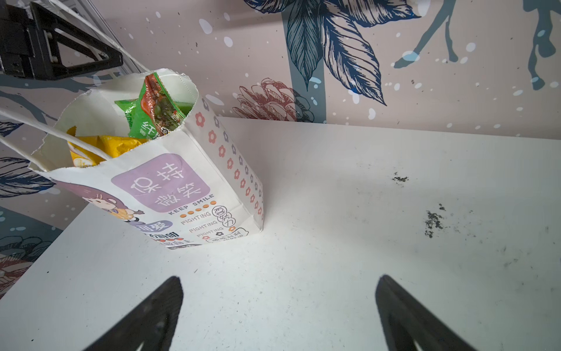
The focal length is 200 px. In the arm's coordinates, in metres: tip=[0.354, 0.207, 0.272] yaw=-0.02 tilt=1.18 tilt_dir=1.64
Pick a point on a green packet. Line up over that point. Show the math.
Green packet: pixel (155, 115)
Where the gripper would land: (319, 332)
Error right in the picture ≈ -0.161 m
Error up in the picture ≈ 0.188 m
Picture right, in the arm's axes = (cos(yaw), sin(yaw)) = (cos(-0.02), sin(-0.02)) = (1.000, -0.020)
Picture up, in the arm's axes = (-sin(yaw), cos(yaw)) = (0.020, 1.000)
Move = error right × picture right + error up × picture up = -0.161 × (1.000, -0.020) + 0.188 × (0.020, 1.000) = (-0.157, 0.191) m
Target = tip + move = (0.354, 0.207) + (-0.157, 0.191) = (0.197, 0.398) m
Length of the move = √((-0.157)² + 0.191²) = 0.247 m
Lined up to begin with (within 0.02 m)? 0.247 ≥ 0.02, so no
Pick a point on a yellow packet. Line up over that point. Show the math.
Yellow packet: pixel (115, 145)
Where the gripper would land: (319, 332)
Error right in the picture ≈ -0.211 m
Error up in the picture ≈ 0.158 m
Picture right, in the arm's axes = (cos(yaw), sin(yaw)) = (cos(-0.02), sin(-0.02)) = (1.000, -0.020)
Picture up, in the arm's axes = (-sin(yaw), cos(yaw)) = (0.020, 1.000)
Move = error right × picture right + error up × picture up = -0.211 × (1.000, -0.020) + 0.158 × (0.020, 1.000) = (-0.208, 0.162) m
Target = tip + move = (0.354, 0.207) + (-0.208, 0.162) = (0.146, 0.369) m
Length of the move = √((-0.208)² + 0.162²) = 0.264 m
Lined up to begin with (within 0.02 m)? 0.264 ≥ 0.02, so no
